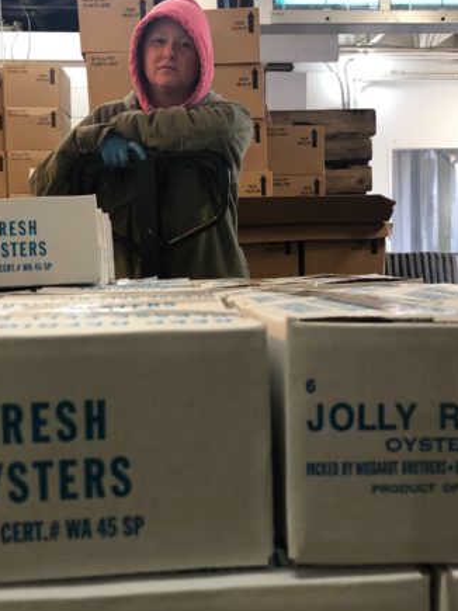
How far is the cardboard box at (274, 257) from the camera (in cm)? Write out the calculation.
Endpoints: (246, 260), (299, 259)
Actual size ≈ 19.7 cm
Size in pixels = sqrt((299 - 246)^2 + (260 - 259)^2) = 53 px
Focal length ≈ 620 px
Distance = focal length * actual size / size in pixels = 620 * 19.7 / 53 = 230.5 cm
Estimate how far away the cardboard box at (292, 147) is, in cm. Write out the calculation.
Endpoints: (267, 150), (324, 150)
Actual size ≈ 29.2 cm
Size in pixels = 324 - 267 = 57 px
Distance = focal length * actual size / size in pixels = 620 * 29.2 / 57 = 317.6 cm
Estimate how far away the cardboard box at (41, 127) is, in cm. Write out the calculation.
Endpoints: (3, 129), (71, 128)
Actual size ≈ 36.6 cm
Size in pixels = sqrt((71 - 3)^2 + (129 - 128)^2) = 68 px
Distance = focal length * actual size / size in pixels = 620 * 36.6 / 68 = 333.7 cm
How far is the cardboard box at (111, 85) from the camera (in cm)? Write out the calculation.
Endpoints: (92, 53), (92, 111)
Actual size ≈ 26.7 cm
Size in pixels = 111 - 53 = 58 px
Distance = focal length * actual size / size in pixels = 620 * 26.7 / 58 = 285.4 cm
